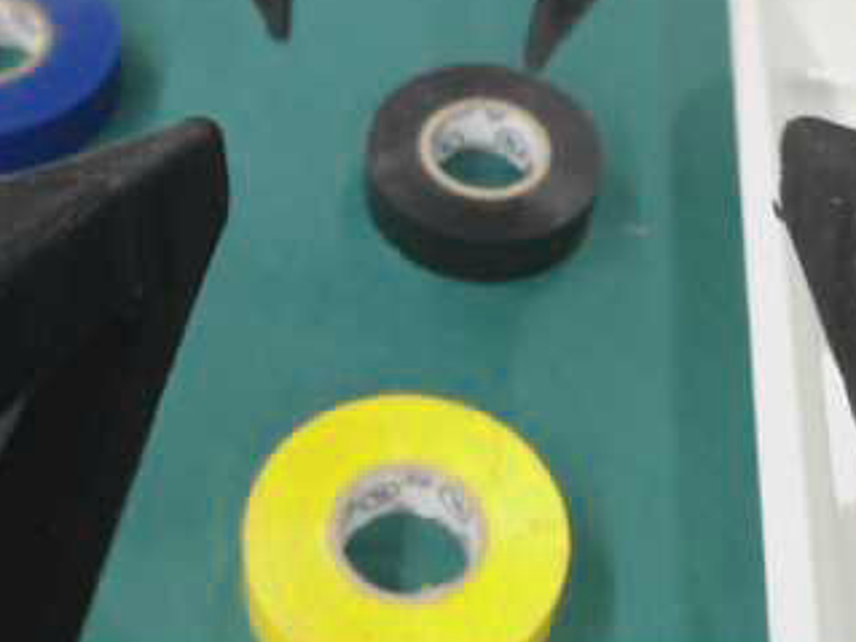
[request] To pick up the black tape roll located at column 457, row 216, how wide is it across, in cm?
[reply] The black tape roll located at column 457, row 216 measures 6.2 cm across.
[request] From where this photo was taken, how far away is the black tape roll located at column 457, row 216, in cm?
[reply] Looking through the camera, the black tape roll located at column 457, row 216 is about 45.4 cm away.
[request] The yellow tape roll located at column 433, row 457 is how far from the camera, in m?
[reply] Relative to the camera, the yellow tape roll located at column 433, row 457 sits at a depth of 0.403 m.
